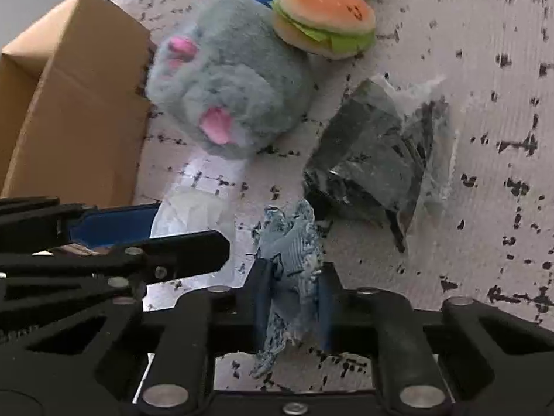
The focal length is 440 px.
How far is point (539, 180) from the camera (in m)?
0.162
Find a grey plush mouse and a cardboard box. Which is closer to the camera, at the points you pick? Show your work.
Grey plush mouse: pixel (225, 75), depth ≈ 19.9 cm
Cardboard box: pixel (59, 120), depth ≈ 25.3 cm
Depths: 19.9 < 25.3
Closer to the camera: grey plush mouse
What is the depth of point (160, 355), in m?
0.066
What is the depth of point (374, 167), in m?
0.159
